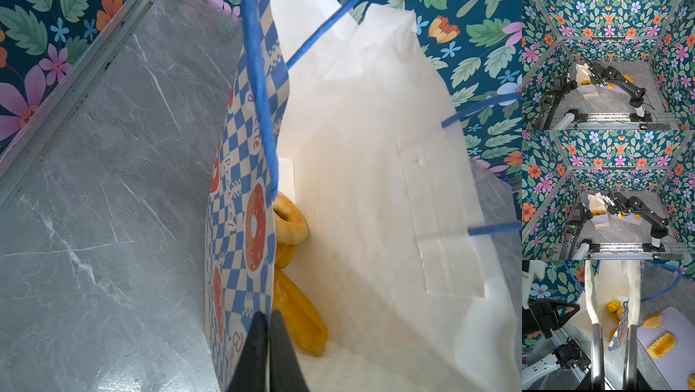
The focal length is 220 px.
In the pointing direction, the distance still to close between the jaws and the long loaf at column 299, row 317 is 4 in.
